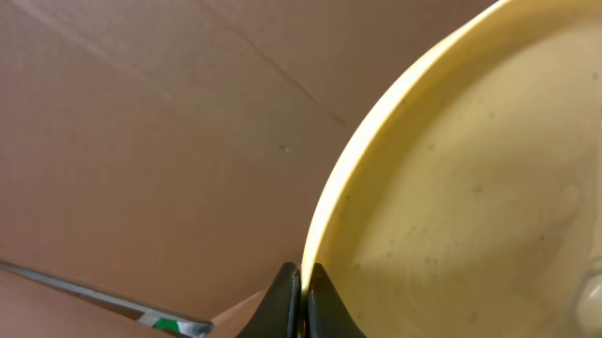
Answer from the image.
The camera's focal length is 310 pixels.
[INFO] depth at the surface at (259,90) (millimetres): 474
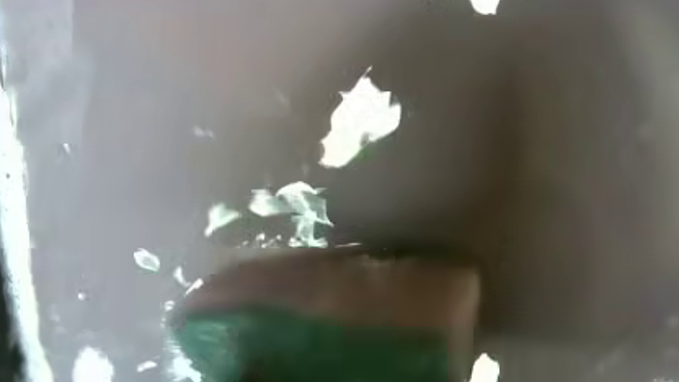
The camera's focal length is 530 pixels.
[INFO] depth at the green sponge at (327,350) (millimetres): 80
